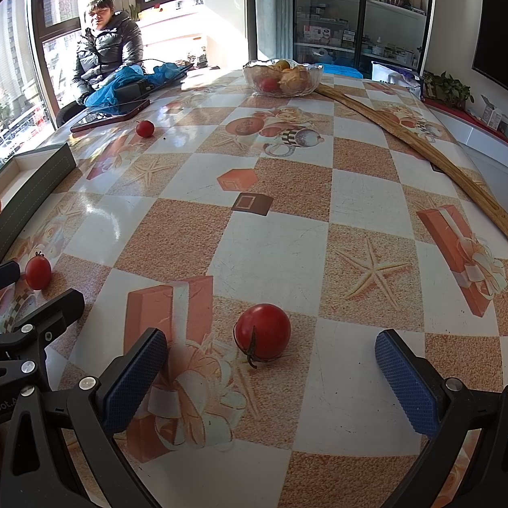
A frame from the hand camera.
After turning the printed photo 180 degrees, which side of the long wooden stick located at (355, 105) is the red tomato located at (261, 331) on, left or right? right
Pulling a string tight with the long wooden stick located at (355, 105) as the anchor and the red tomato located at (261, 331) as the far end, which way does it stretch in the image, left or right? left
